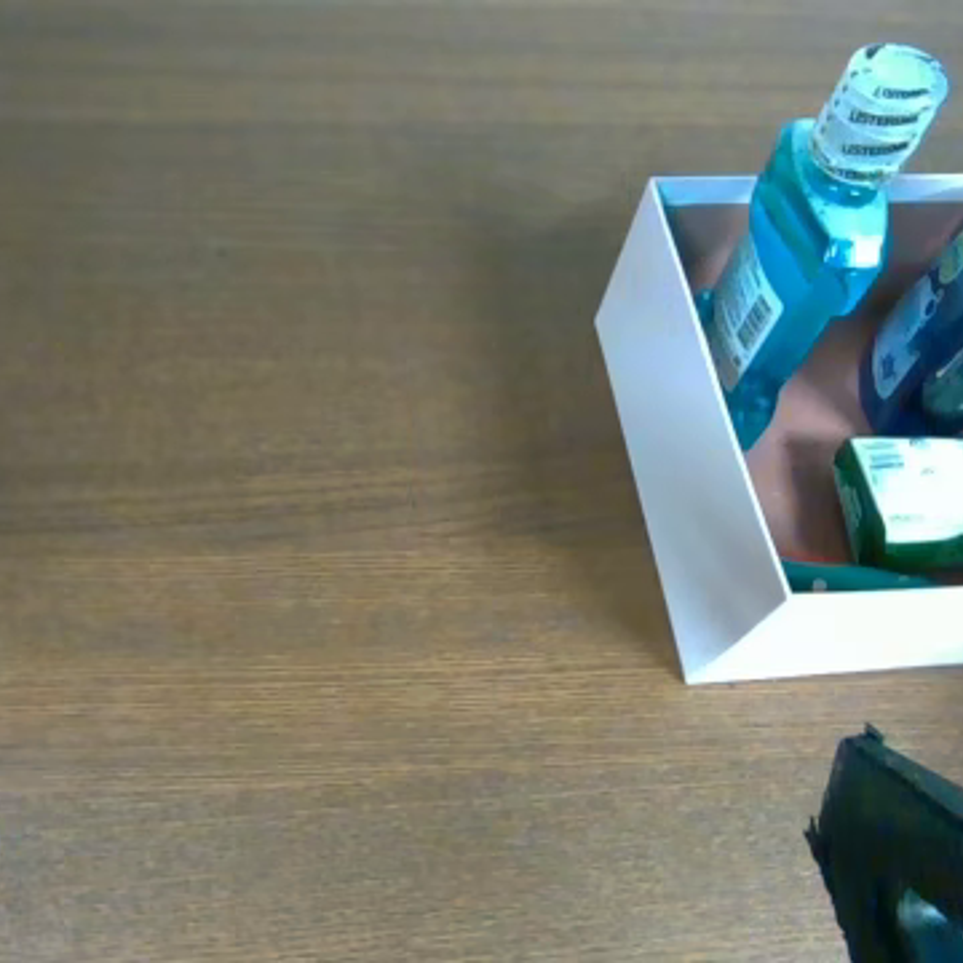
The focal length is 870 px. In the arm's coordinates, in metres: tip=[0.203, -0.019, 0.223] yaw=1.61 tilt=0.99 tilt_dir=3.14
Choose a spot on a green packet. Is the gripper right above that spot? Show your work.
Green packet: at (950, 498)
Where the gripper would land: (362, 932)
Offset right in the picture ≈ 0.245 m
Offset up in the picture ≈ 0.164 m
Picture right, in the arm's axes = (cos(yaw), sin(yaw)) = (cos(1.61), sin(1.61)) = (-0.039, 0.999)
Picture up, in the arm's axes = (-sin(yaw), cos(yaw)) = (-0.999, -0.039)
Move = offset right × picture right + offset up × picture up = 0.245 × (-0.039, 0.999) + 0.164 × (-0.999, -0.039) = (-0.173, 0.238) m
Target = tip + move = (0.203, -0.019) + (-0.173, 0.238) = (0.030, 0.219) m
Distance to move = √((-0.173)² + 0.238²) = 0.294 m
Lined up (within 0.02 m)? 0.294 ≥ 0.02, so no
